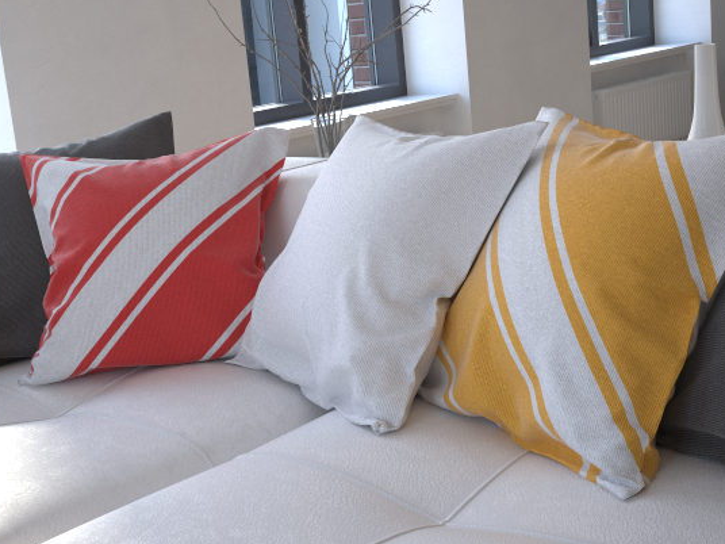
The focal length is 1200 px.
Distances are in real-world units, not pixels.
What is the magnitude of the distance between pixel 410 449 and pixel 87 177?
0.91m

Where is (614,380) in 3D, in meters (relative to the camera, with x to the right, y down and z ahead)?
(0.31, 0.13, 1.49)

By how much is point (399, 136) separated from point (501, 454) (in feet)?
2.14

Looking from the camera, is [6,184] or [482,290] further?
[6,184]

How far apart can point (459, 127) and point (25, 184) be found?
3224 mm

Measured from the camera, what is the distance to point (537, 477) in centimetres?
154

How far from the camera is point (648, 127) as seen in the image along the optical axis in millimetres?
6553

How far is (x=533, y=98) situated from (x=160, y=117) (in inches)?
132

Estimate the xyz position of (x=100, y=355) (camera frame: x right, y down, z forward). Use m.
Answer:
(-0.46, 0.15, 2.10)

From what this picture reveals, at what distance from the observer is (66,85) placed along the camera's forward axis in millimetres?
3677

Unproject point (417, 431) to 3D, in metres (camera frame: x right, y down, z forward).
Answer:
(0.08, 0.22, 1.70)

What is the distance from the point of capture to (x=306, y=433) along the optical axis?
5.75 feet

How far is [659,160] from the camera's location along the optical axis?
1567 mm

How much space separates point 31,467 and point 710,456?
0.92 metres

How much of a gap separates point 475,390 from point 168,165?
0.84 m

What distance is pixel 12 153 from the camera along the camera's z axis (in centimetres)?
240

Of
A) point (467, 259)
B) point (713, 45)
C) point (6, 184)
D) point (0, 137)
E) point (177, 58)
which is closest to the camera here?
point (467, 259)

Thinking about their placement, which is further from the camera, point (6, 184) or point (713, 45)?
point (6, 184)

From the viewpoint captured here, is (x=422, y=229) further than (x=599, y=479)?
Yes

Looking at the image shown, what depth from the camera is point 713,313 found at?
153 centimetres

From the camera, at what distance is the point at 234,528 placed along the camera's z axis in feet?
4.71

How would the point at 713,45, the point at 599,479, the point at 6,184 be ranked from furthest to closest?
the point at 6,184, the point at 713,45, the point at 599,479

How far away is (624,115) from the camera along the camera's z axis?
634cm
